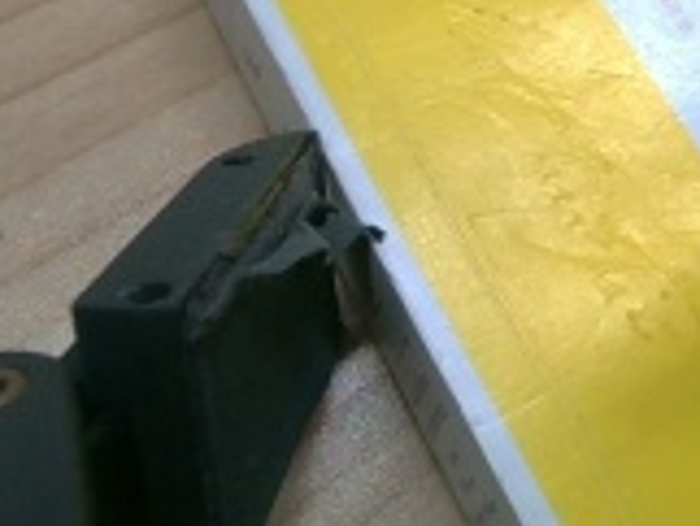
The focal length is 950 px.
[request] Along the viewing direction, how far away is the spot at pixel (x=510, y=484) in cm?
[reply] 9.3cm
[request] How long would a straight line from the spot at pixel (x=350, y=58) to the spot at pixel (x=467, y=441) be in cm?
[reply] 4.1cm
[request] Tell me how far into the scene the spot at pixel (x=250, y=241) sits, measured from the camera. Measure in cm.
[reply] 8.0cm
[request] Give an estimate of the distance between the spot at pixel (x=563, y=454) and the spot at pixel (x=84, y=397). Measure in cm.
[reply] 4.1cm
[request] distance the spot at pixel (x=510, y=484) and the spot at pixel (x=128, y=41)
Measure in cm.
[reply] 7.4cm
